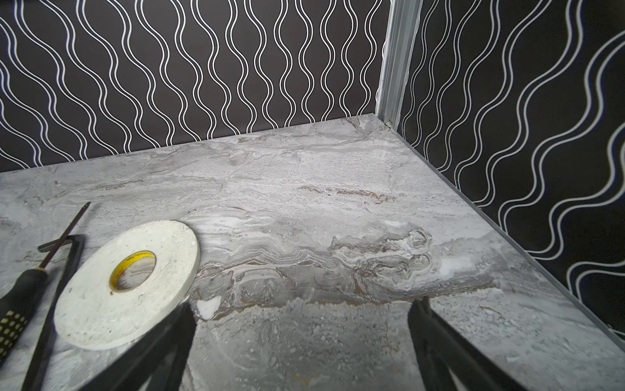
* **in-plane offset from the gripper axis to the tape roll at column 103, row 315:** left 16.5 cm, then down 8.4 cm
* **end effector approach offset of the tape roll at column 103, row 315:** 6.0 cm
